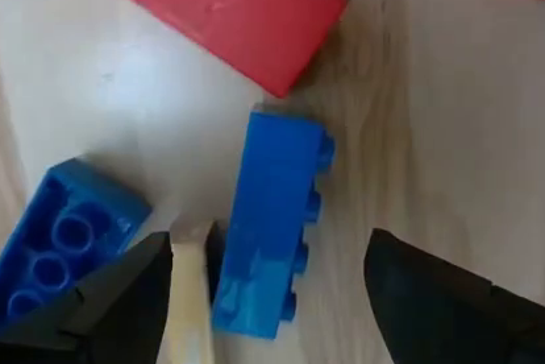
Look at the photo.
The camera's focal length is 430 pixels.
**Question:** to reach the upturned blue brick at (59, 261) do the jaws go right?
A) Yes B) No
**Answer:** B

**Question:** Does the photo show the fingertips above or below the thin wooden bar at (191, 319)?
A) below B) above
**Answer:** B

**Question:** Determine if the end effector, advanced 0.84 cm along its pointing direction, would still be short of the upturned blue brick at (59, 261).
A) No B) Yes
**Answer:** B

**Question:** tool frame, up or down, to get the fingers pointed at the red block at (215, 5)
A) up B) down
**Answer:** A

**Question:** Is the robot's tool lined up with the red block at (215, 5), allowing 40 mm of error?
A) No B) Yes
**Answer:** A

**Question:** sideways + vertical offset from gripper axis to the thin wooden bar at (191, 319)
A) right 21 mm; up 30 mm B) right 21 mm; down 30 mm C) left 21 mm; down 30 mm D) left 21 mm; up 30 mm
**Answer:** C

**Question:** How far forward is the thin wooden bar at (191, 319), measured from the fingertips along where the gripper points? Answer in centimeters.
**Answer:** 1.2 cm

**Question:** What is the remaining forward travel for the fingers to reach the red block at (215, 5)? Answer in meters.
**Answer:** 0.017 m

